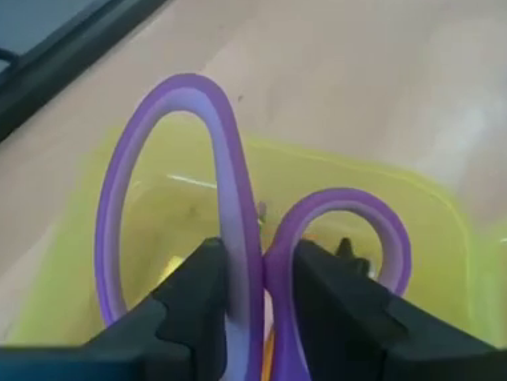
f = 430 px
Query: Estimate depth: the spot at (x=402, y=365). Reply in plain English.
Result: Judging by eye, the spot at (x=402, y=365) is 6 centimeters from the camera.
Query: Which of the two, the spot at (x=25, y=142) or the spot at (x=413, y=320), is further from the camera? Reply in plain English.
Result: Of the spot at (x=25, y=142) and the spot at (x=413, y=320), the one farther from the camera is the spot at (x=25, y=142).
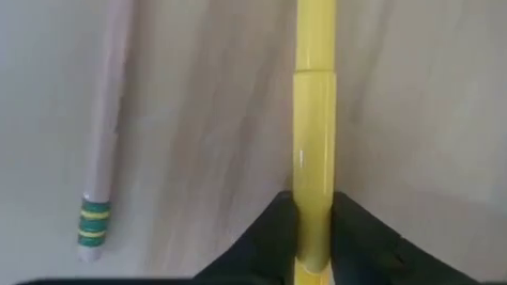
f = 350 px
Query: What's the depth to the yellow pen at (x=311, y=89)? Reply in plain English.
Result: The yellow pen at (x=311, y=89) has a depth from the camera of 9 centimeters.
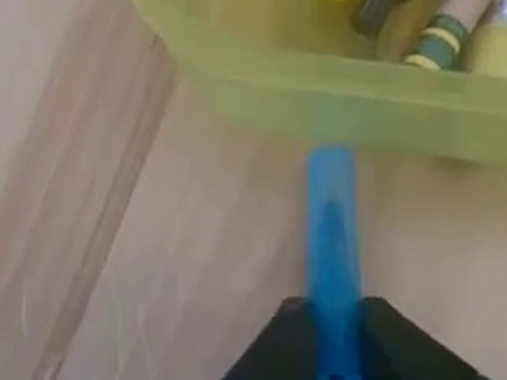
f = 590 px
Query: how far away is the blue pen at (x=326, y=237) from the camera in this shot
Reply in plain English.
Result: Looking through the camera, the blue pen at (x=326, y=237) is about 9 centimeters away.
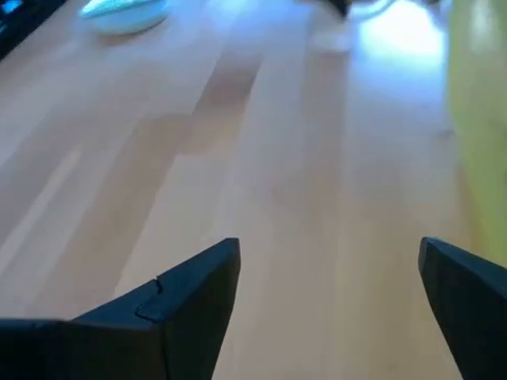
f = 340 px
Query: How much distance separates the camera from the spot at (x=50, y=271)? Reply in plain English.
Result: From the viewpoint of this photo, the spot at (x=50, y=271) is 24 centimeters away.
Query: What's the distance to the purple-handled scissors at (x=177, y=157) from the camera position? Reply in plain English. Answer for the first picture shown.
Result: From where the picture was taken, the purple-handled scissors at (x=177, y=157) are about 19 centimeters away.
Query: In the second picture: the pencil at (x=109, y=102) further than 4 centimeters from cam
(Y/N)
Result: Y
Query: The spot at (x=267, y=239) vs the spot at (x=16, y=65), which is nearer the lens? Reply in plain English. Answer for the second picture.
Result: Of the spot at (x=267, y=239) and the spot at (x=16, y=65), the shallower in depth is the spot at (x=267, y=239).
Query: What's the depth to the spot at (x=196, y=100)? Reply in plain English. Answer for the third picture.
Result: The camera is separated from the spot at (x=196, y=100) by 10 centimeters.
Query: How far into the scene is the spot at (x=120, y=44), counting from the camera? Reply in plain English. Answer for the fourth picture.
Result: The estimated depth of the spot at (x=120, y=44) from the camera is 42 centimeters.
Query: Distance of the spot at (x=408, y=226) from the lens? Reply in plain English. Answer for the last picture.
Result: The picture puts the spot at (x=408, y=226) at a depth of 24 centimeters.
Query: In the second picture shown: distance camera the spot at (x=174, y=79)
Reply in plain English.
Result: Judging by eye, the spot at (x=174, y=79) is 10 centimeters from the camera.
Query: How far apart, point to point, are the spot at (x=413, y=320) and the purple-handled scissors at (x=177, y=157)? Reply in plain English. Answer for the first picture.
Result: As the crow flies, the spot at (x=413, y=320) to the purple-handled scissors at (x=177, y=157) is 13 centimeters.
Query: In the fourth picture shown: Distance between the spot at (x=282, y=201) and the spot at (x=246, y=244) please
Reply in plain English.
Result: The 3D distance between the spot at (x=282, y=201) and the spot at (x=246, y=244) comes to 4 centimeters.
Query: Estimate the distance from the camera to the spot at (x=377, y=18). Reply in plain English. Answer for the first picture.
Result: The camera sees the spot at (x=377, y=18) at a depth of 27 centimeters.
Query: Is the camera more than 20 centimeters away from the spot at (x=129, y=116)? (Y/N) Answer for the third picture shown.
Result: N
